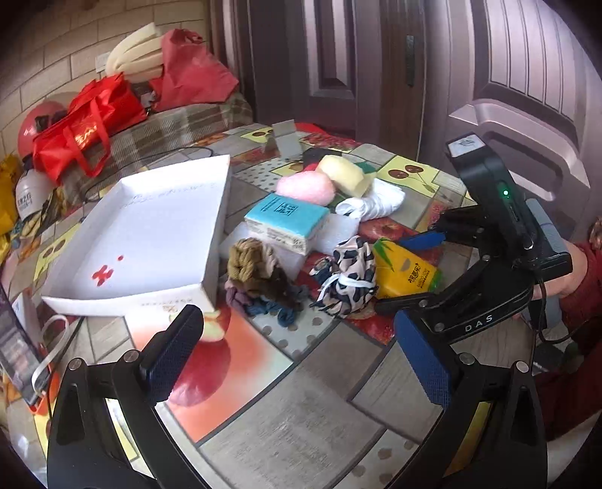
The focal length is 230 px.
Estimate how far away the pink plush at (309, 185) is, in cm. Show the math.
Physical size ≈ 6.8 cm
Endpoints: (280, 178), (335, 192)
Size in the image = sqrt((335 - 280)^2 + (192 - 178)^2) = 57 px
Depth = focal length * physical size / size in the image = 230 * 6.8 / 57 = 27.4 cm
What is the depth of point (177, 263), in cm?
24.0
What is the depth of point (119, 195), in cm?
35.3
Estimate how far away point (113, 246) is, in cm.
26.4
